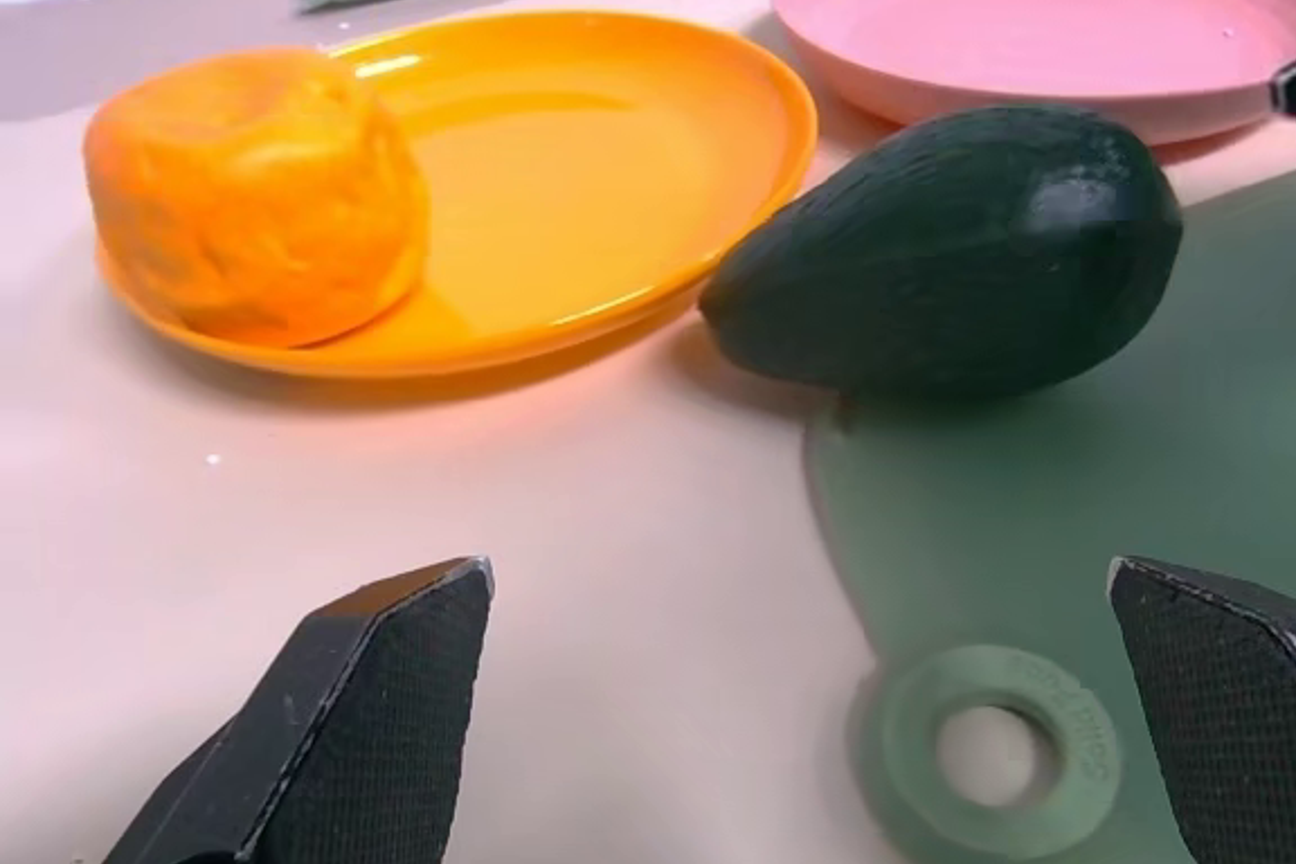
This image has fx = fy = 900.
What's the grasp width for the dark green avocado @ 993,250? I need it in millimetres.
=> 51 mm wide.
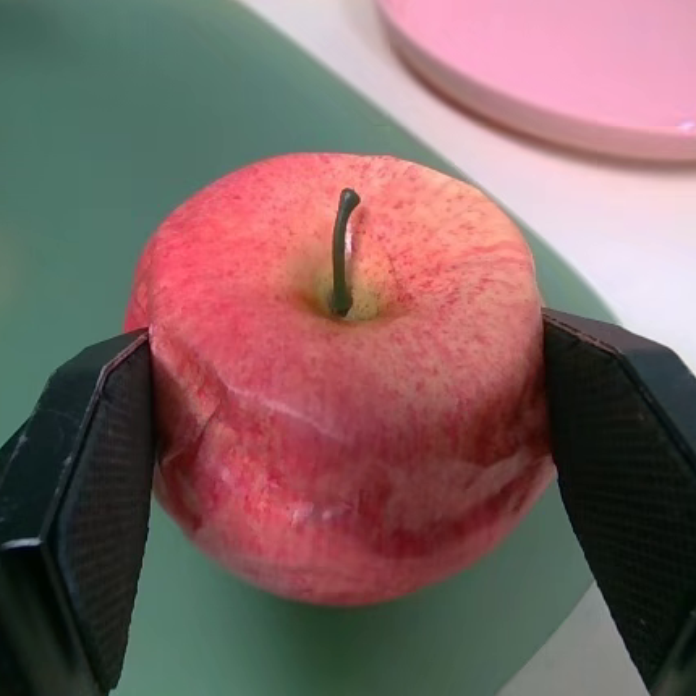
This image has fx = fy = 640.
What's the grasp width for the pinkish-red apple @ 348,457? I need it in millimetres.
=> 54 mm wide.
